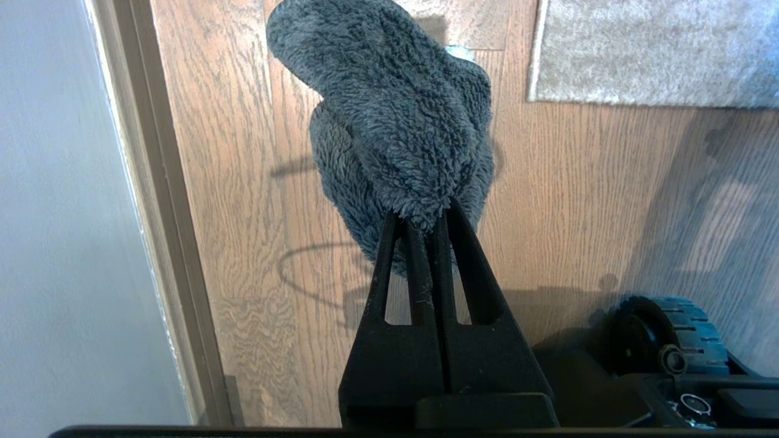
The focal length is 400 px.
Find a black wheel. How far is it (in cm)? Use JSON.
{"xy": [661, 327], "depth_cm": 45.5}
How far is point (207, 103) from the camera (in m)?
0.44
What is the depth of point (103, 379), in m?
0.38
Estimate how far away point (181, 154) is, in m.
0.46
